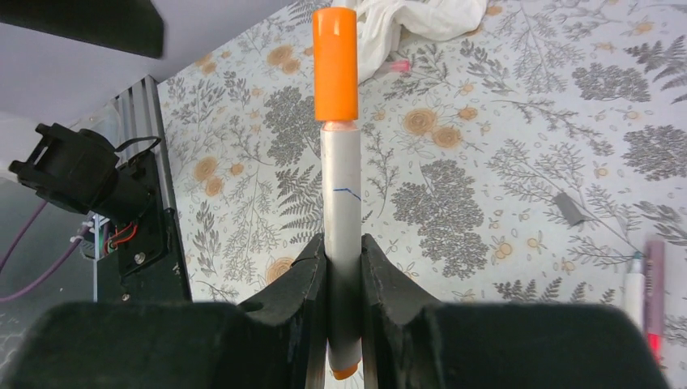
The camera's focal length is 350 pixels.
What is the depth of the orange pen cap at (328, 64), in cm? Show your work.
Actual size ~ 1.2 cm
Endpoints: (313, 64), (357, 64)
Size in the image = 357 - 313 = 44 px
Depth = focal length * actual size / size in the image = 350 * 1.2 / 44 = 9.5 cm
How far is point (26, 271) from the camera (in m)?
0.518
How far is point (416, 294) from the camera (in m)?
0.084
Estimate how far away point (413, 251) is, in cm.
34.9
